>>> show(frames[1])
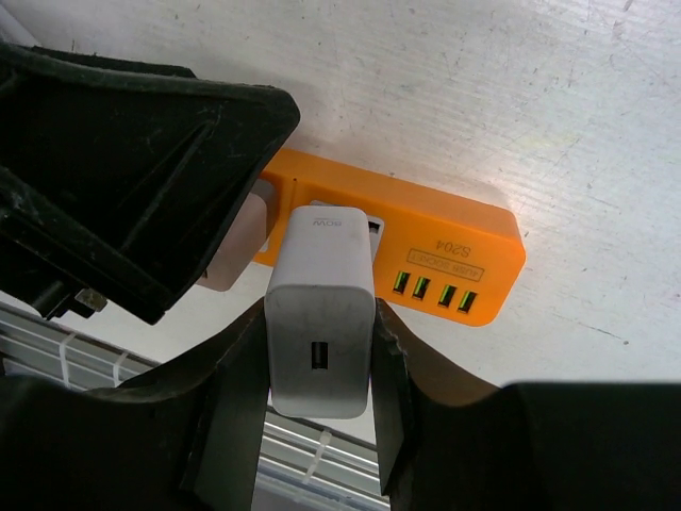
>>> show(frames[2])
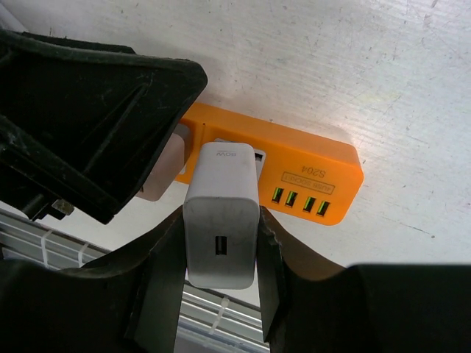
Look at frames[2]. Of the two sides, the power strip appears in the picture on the right.
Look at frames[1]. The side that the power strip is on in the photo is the right.
